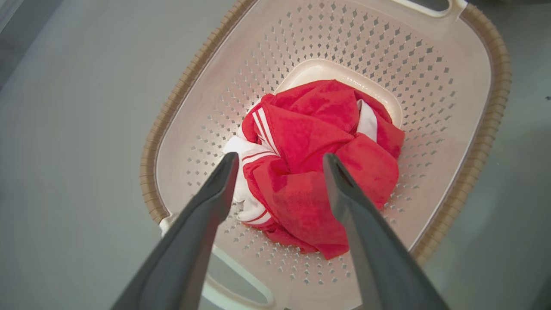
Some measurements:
- the point at (x=176, y=46) or the point at (x=278, y=248) nearer camera: The point at (x=278, y=248).
- d(the point at (x=278, y=248), the point at (x=148, y=39)): 18 in.
- the point at (x=148, y=39) z-depth: 16 in.
- shallower of the point at (x=460, y=283) and the point at (x=69, y=209): The point at (x=460, y=283).
- the point at (x=84, y=60) z distance from camera: 17 in.
- distance from camera to the point at (x=43, y=109): 17 in.
